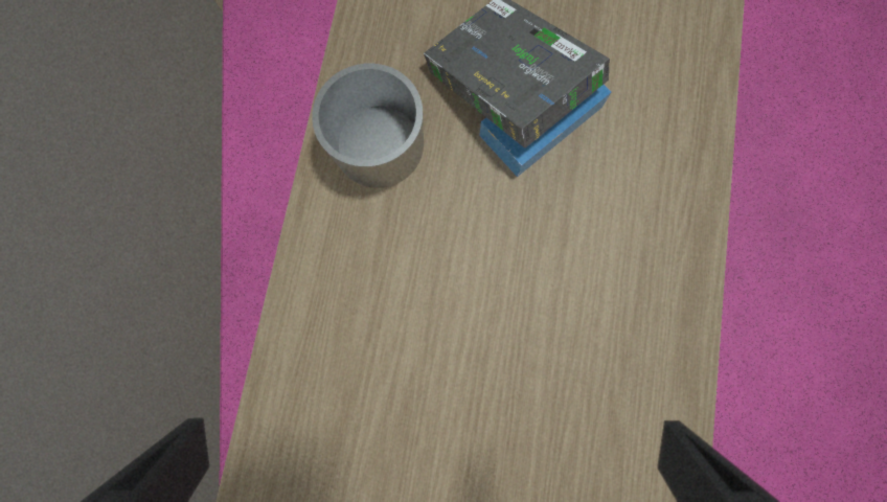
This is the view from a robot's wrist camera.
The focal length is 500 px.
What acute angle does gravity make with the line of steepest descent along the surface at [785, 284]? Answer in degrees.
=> 90
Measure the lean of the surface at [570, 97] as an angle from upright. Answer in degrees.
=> 21
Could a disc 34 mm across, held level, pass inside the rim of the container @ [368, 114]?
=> yes
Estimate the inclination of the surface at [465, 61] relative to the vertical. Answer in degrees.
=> 70
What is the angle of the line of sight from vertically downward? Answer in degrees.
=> 11
